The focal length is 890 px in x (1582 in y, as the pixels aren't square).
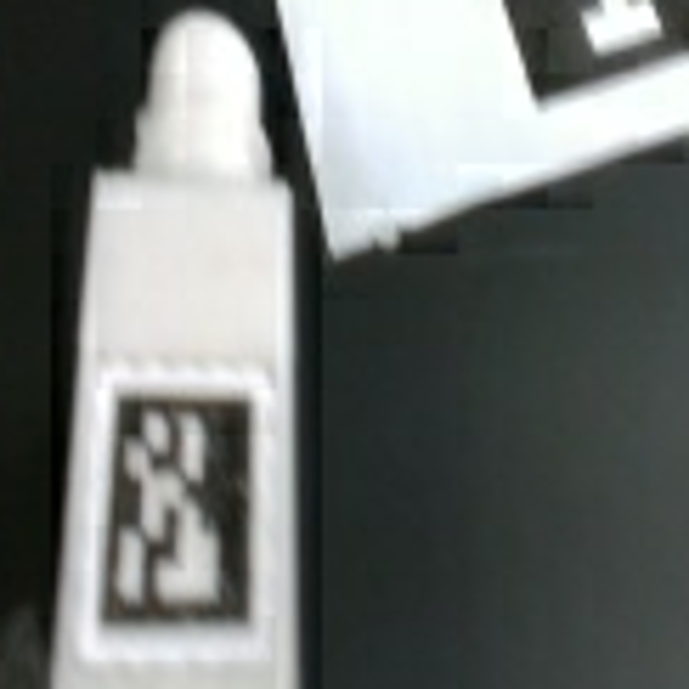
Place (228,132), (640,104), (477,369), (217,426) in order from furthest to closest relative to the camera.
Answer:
(640,104) > (477,369) > (228,132) > (217,426)

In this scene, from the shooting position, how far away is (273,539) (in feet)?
0.400

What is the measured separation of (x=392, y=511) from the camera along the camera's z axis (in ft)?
0.524

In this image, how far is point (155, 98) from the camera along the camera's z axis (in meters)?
0.156

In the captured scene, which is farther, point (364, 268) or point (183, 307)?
point (364, 268)

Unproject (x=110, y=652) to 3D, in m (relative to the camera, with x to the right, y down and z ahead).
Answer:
(-0.029, 0.022, 0.115)

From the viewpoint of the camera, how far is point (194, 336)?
0.131 meters

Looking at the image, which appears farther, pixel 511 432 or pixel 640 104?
pixel 640 104

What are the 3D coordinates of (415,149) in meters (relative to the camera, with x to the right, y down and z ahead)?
(0.015, -0.023, 0.186)

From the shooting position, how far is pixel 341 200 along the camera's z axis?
0.591ft

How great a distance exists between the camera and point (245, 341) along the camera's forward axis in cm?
13.2

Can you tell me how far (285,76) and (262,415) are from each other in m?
0.073

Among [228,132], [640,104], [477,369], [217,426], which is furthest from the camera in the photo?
[640,104]

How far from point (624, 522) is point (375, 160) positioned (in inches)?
2.50

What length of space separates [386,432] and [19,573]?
0.209ft

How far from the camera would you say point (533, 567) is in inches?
6.25

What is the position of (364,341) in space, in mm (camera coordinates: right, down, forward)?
(4, 0, 170)

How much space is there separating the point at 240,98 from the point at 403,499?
0.049 m

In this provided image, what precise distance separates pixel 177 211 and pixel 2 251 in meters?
0.050

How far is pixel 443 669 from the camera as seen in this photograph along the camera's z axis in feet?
0.497

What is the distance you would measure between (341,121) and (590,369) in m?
0.058

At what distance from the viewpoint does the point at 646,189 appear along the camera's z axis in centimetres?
18.9

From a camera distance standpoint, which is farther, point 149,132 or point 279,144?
point 279,144
